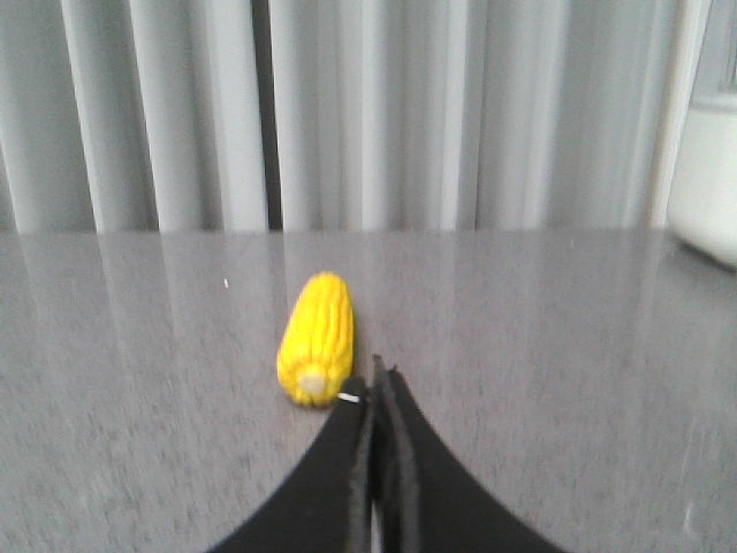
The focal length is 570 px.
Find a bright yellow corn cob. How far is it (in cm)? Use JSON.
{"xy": [316, 351], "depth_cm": 37.4}
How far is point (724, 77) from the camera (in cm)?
67.1
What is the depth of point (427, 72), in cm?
74.1
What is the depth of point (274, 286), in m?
0.602
